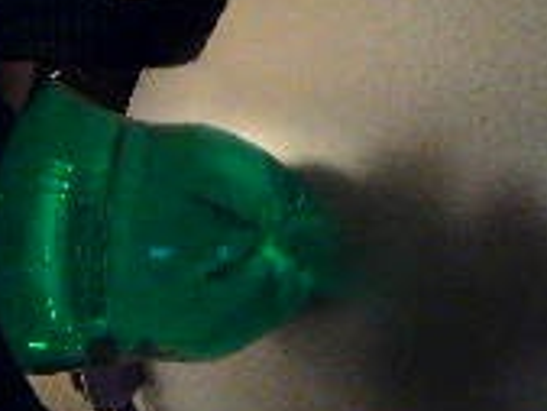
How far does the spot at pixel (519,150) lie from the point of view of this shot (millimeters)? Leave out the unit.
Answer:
48
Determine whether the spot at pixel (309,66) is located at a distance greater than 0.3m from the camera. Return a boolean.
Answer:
False
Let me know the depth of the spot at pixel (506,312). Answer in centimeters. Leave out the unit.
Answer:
5.2
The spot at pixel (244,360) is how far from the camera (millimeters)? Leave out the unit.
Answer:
150
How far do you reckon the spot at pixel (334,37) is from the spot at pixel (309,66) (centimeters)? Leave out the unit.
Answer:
2.0
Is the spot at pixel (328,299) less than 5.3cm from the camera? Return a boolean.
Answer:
False
